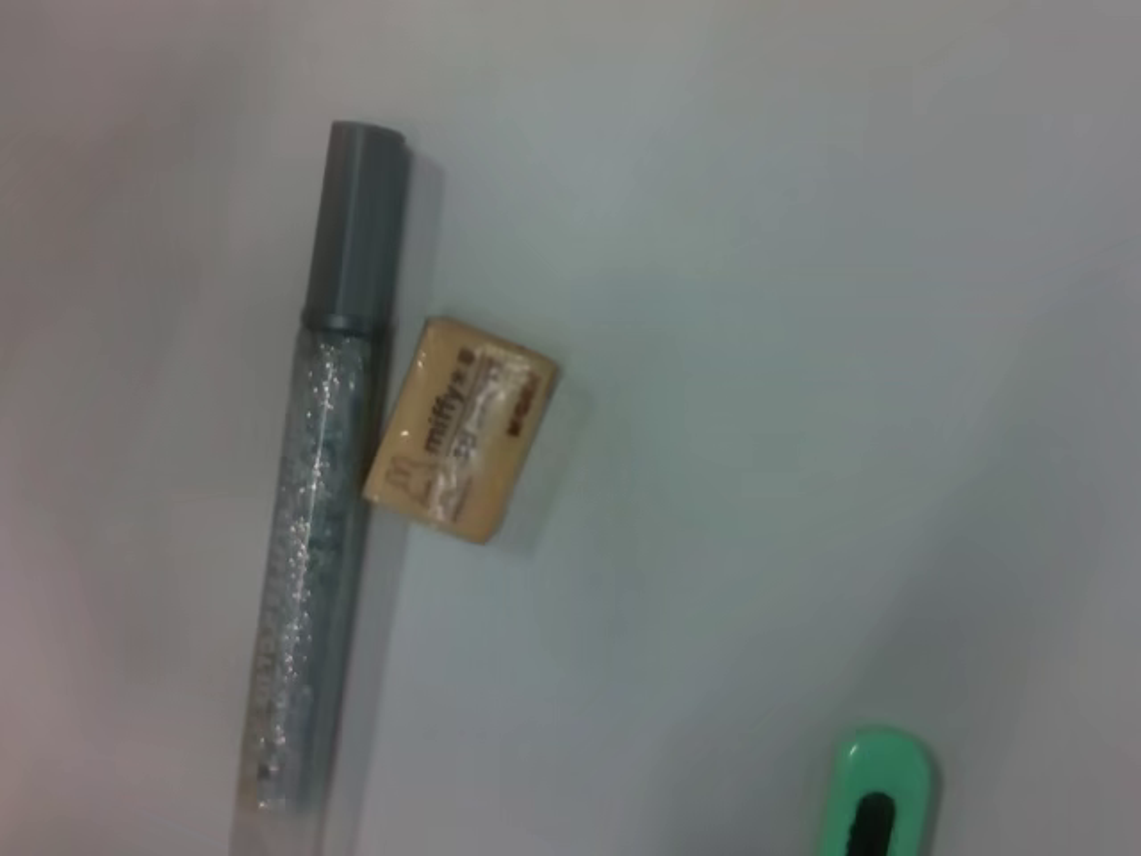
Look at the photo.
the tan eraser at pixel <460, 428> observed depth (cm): 17.3
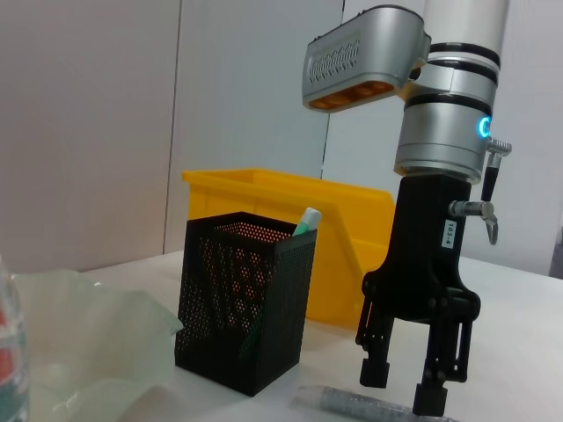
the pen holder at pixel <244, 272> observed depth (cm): 36.2
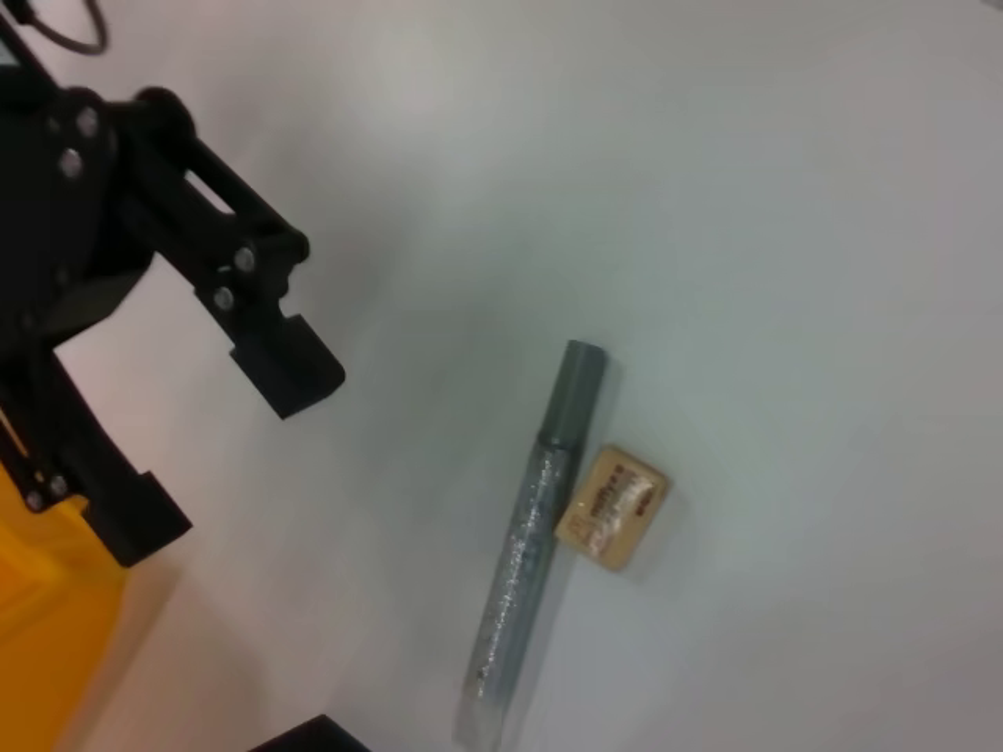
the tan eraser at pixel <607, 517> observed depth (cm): 28.4
